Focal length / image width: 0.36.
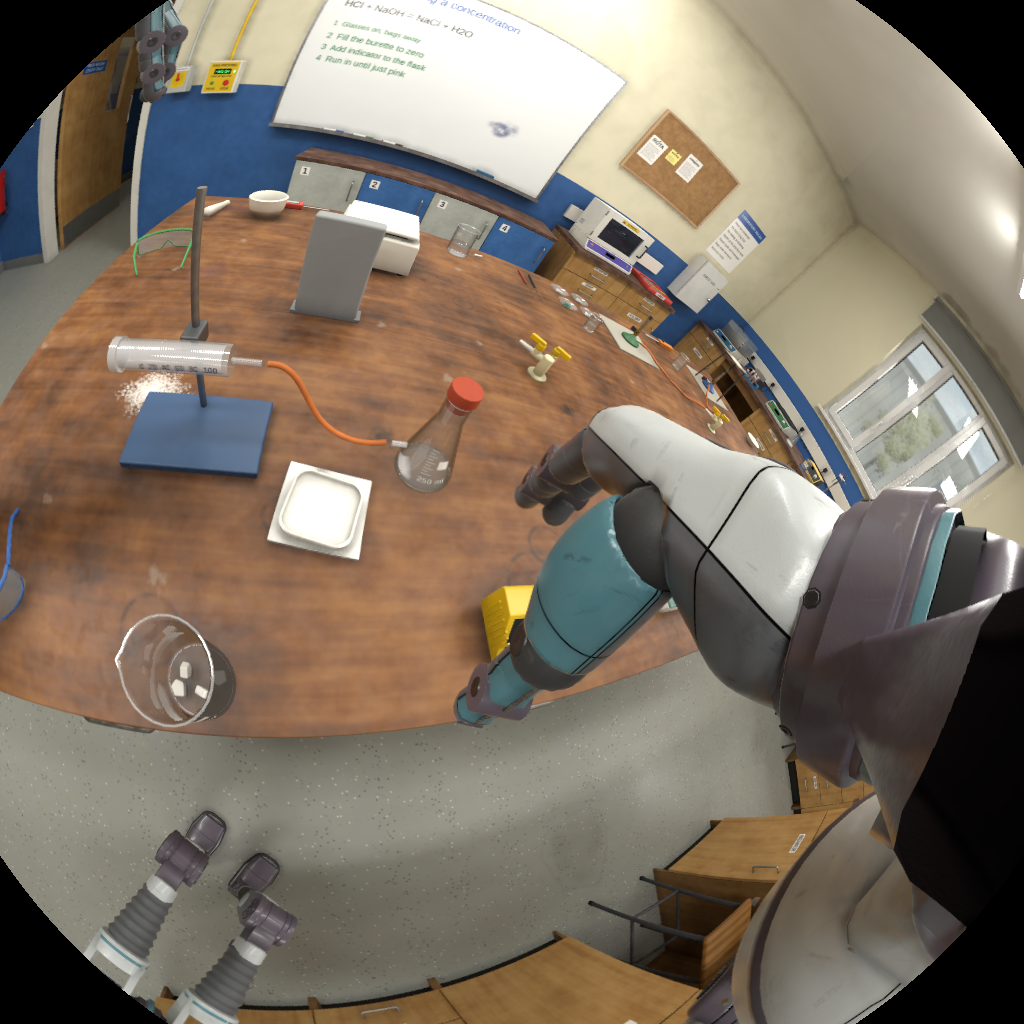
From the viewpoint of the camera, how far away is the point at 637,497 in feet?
0.317

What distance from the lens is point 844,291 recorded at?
209.0cm

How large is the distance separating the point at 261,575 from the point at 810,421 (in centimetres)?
391.0

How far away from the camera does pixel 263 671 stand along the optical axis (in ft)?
0.942

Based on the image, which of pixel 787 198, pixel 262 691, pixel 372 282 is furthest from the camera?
pixel 787 198

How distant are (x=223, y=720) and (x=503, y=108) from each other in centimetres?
277.3

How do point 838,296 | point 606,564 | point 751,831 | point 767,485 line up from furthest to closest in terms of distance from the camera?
point 838,296
point 751,831
point 606,564
point 767,485

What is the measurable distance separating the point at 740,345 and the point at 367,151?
341.2 centimetres

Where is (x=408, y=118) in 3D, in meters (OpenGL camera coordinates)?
(-0.597, 2.271, -1.212)

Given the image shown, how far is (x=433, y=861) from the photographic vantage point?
0.843m

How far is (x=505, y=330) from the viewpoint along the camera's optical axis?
82.3cm

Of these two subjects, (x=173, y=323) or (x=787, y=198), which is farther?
(x=787, y=198)

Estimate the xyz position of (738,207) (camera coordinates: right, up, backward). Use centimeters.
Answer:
(185.0, 248.7, -190.0)

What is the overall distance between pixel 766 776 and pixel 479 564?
117.43 inches

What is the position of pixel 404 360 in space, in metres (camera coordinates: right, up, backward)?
(-0.189, 0.266, -0.598)

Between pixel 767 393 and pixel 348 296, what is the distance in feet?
12.662

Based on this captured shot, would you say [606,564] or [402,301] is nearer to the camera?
[606,564]

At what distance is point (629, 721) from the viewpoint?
1.515m

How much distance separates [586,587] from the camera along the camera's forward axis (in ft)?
0.323

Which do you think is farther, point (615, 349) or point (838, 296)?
point (838, 296)

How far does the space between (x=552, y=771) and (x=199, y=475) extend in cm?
149.7

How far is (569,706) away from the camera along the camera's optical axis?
1.415m

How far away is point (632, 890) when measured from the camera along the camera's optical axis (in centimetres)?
102.1
